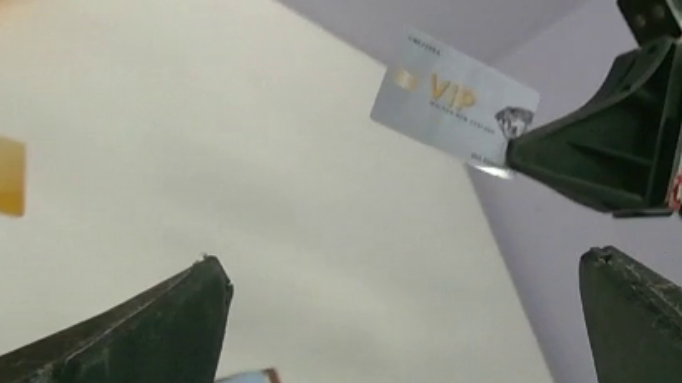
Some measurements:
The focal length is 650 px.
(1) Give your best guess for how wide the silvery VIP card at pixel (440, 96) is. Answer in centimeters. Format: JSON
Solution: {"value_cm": 4.9}
